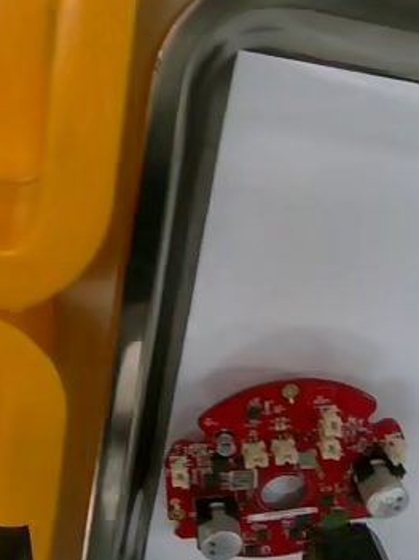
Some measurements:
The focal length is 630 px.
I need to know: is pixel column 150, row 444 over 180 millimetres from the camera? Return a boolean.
True
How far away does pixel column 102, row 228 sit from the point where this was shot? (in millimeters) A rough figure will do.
About 144 millimetres
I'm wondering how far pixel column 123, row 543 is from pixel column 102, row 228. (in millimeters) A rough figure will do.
About 149 millimetres
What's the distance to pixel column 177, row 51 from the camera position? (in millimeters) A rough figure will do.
About 171 millimetres
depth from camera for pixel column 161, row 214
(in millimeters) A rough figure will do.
About 186 millimetres
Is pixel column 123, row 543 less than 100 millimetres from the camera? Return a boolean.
False
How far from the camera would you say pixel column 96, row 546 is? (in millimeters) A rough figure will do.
About 219 millimetres
